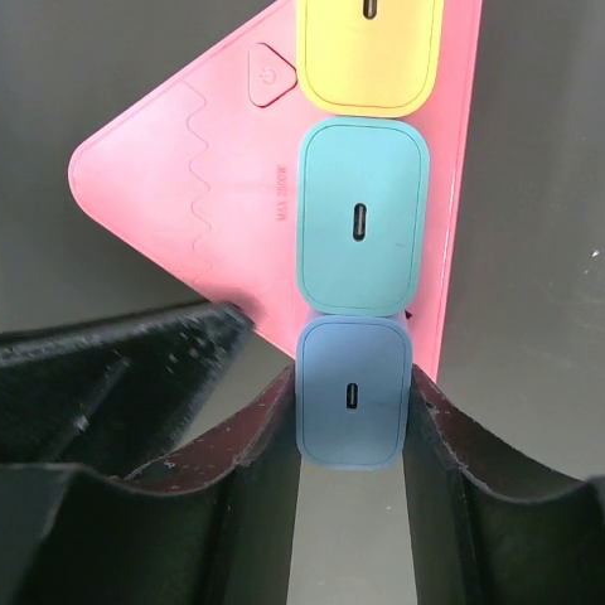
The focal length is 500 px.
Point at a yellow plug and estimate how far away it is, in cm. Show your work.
Location: (366, 51)
Opposite edges: (296, 59), (437, 59)
Size in pixels = 437 - 296 = 141 px
Actual size: about 3.0 cm
Depth = focal length * actual size / size in pixels = 500 * 3.0 / 141 = 10.6 cm
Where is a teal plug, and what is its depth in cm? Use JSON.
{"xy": [361, 216], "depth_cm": 11.5}
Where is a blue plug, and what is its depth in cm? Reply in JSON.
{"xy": [351, 392], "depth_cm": 12.9}
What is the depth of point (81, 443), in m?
0.13
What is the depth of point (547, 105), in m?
0.16
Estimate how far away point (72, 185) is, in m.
0.14
